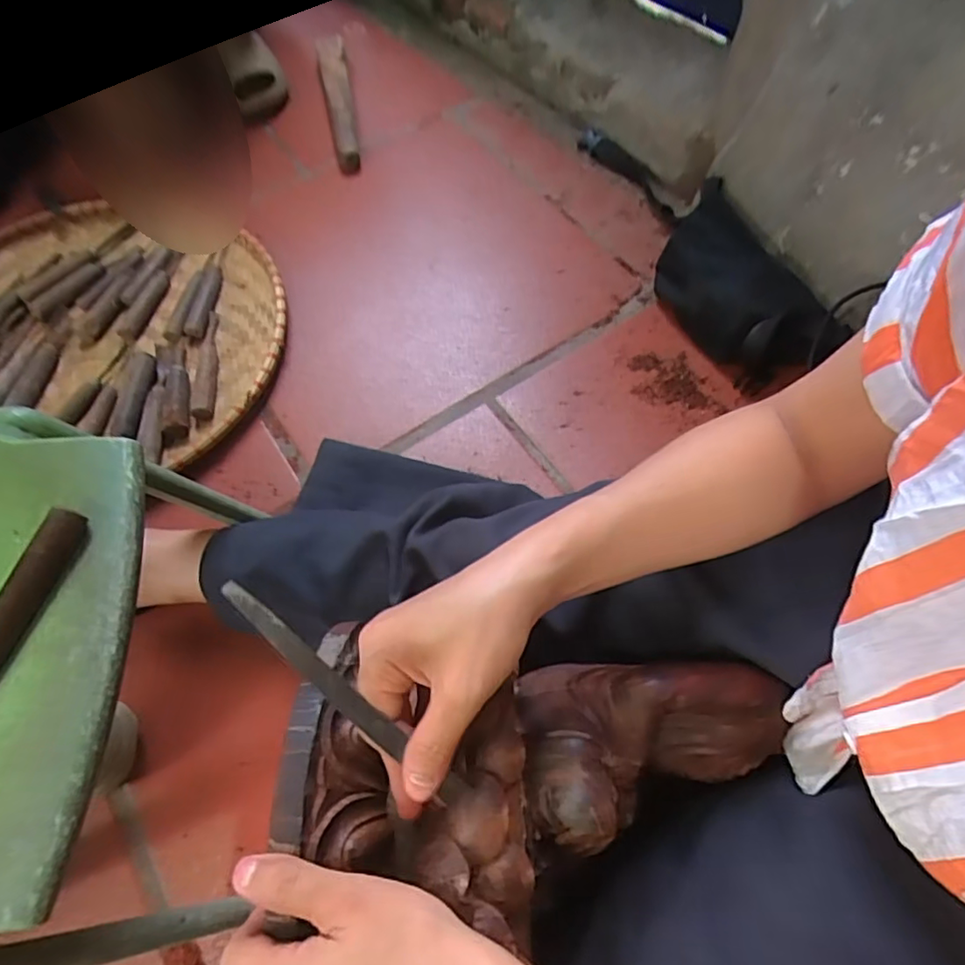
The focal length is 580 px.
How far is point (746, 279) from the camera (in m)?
0.678
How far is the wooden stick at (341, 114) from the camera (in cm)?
88.6
